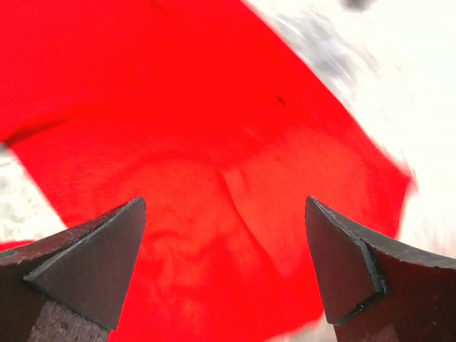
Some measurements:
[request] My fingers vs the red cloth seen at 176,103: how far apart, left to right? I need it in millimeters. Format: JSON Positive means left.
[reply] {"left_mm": 69}
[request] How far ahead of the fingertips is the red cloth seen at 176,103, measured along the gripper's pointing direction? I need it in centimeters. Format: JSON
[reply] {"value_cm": 21.0}
